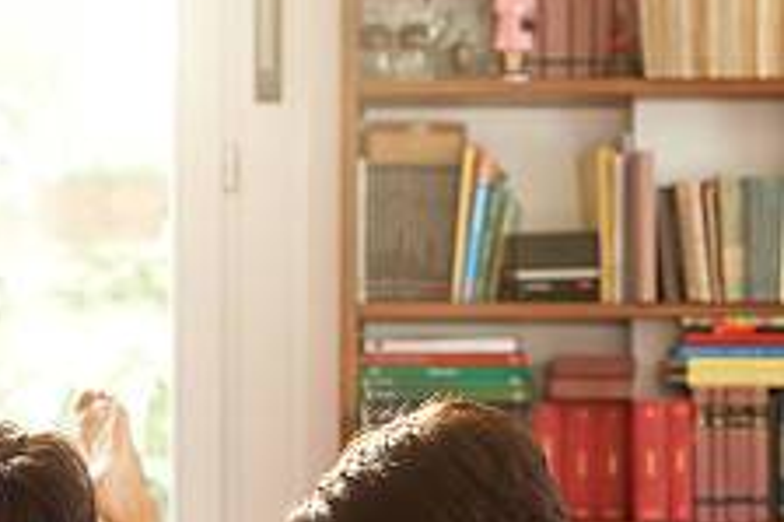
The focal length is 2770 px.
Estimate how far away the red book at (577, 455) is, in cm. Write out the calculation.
Opposite edges: (578, 401), (574, 521)
Real size ≈ 21.6 cm
Size in pixels = √((578 - 574)² + (521 - 401)²) = 120 px
Depth = focal length × real size / size in pixels = 2770 × 21.6 / 120 = 498.6 cm
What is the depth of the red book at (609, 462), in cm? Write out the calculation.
Opposite edges: (611, 401), (611, 521)
Real size ≈ 21.7 cm
Size in pixels = 521 - 401 = 120 px
Depth = focal length × real size / size in pixels = 2770 × 21.7 / 120 = 500.9 cm
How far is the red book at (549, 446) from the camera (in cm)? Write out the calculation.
Opposite edges: (553, 403), (557, 491)
Real size ≈ 15.6 cm
Size in pixels = √((557 - 553)² + (491 - 403)²) = 88 px
Depth = focal length × real size / size in pixels = 2770 × 15.6 / 88 = 491.0 cm
